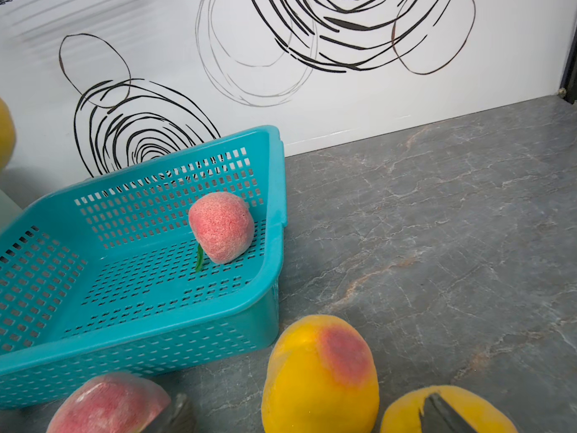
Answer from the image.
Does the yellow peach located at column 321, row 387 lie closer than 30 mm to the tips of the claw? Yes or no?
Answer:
no
